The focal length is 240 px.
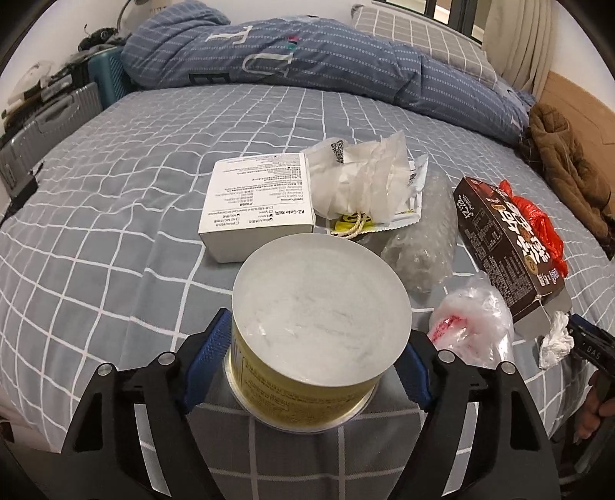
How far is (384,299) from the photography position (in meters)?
0.082

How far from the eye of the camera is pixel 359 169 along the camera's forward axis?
181 millimetres

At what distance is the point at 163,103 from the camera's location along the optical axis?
0.461 metres

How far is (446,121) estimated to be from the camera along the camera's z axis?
1.987 ft

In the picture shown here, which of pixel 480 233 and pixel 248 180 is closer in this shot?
pixel 248 180

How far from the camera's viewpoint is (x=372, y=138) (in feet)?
1.173

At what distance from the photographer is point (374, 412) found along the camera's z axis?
4.19 inches

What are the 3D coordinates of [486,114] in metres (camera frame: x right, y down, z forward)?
(0.641, -0.493, 0.543)

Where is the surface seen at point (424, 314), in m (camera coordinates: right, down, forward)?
(0.088, 0.046, 0.155)

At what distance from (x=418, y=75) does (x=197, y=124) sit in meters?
0.637

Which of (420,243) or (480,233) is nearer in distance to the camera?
(420,243)

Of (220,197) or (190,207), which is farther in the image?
(190,207)

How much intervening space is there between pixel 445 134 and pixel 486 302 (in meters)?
0.618

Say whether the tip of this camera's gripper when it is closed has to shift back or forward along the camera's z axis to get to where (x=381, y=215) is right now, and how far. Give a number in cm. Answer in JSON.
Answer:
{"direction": "forward", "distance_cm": 3.4}

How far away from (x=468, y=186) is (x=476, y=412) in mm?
208

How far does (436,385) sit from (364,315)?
36mm

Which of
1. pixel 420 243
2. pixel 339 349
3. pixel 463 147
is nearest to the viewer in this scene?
pixel 339 349

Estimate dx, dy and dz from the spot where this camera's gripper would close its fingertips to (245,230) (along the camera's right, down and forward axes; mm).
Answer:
(-35, -48, 4)

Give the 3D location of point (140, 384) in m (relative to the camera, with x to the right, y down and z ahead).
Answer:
(-0.058, 0.046, 0.058)

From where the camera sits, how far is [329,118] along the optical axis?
0.405m

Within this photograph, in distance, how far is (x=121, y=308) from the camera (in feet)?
0.422

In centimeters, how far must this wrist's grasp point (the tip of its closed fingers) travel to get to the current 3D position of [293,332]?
6.1

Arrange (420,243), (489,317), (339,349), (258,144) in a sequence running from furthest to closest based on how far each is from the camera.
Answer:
(258,144), (420,243), (489,317), (339,349)

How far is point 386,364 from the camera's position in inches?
2.59

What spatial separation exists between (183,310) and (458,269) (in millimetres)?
224

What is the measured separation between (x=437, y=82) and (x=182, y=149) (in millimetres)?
740

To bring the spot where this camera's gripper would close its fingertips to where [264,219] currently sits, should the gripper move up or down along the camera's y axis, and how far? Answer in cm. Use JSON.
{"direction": "up", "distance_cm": 5.5}
